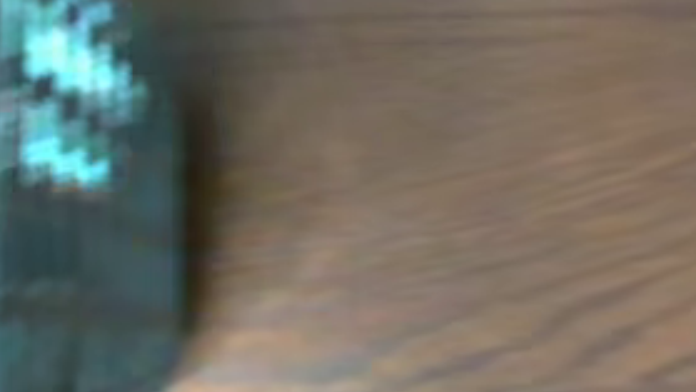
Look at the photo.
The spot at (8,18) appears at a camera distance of 8 in.
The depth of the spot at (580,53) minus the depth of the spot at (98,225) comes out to 5 in.
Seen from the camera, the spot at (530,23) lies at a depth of 18 in.
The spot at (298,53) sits 19 in from the camera.
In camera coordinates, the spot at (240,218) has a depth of 18 in.
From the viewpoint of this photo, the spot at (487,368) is 17 in away.
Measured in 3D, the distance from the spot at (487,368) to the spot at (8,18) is 12 in.
